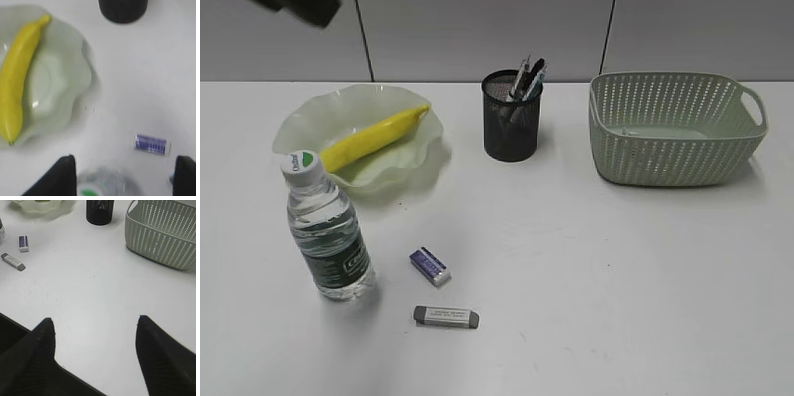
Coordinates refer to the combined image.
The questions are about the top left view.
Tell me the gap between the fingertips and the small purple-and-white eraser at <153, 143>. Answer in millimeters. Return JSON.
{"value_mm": 310}
